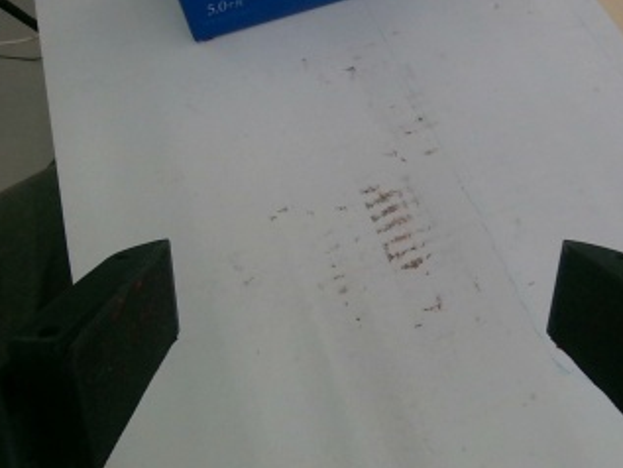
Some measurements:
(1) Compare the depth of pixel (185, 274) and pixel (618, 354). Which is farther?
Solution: pixel (185, 274)
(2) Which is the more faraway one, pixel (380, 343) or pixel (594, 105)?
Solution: pixel (594, 105)
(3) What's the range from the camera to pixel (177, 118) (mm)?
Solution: about 362 mm
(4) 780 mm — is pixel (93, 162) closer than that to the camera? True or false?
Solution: true
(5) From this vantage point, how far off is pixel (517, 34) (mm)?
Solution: about 381 mm
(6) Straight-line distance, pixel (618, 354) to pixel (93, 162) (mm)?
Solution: about 368 mm
